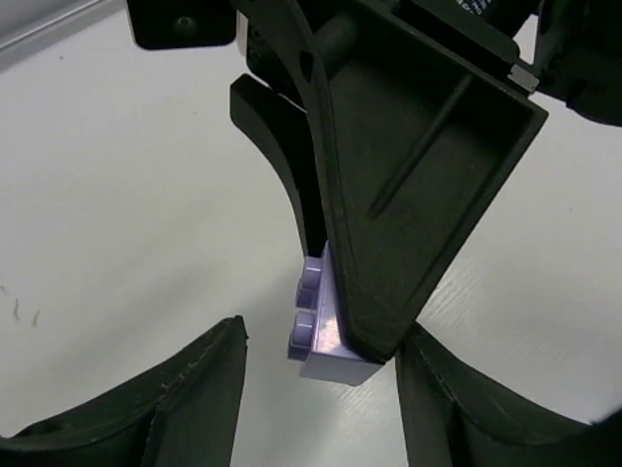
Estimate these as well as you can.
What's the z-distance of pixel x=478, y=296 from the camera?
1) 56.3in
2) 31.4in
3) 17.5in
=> 3)
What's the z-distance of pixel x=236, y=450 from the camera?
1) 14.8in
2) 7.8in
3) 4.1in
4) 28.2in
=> 1)
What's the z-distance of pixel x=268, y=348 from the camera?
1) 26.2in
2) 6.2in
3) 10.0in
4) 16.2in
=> 4)
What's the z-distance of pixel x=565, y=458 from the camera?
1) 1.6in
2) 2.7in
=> 1)
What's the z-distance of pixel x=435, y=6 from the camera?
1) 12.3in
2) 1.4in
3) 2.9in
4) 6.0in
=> 4)
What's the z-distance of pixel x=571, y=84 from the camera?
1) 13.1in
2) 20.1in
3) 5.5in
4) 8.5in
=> 4)
